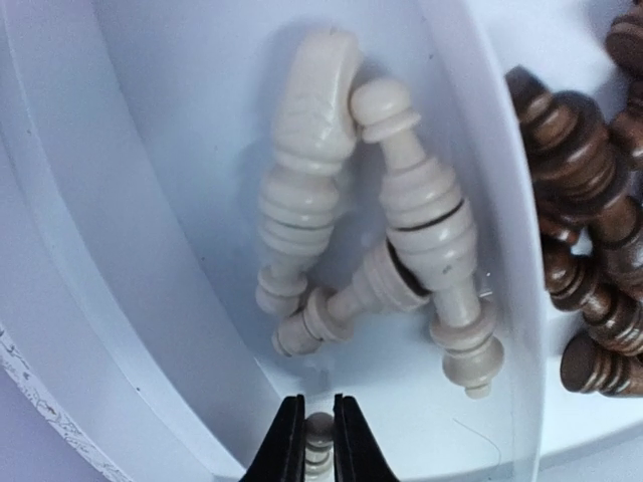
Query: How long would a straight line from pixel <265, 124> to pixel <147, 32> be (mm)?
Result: 43 mm
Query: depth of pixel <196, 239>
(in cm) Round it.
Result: 9 cm
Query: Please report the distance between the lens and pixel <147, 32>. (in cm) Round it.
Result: 7 cm
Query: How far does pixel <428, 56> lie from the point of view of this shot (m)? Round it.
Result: 0.06 m
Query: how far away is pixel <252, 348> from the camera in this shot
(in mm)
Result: 103 mm
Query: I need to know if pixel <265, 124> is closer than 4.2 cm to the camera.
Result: nope
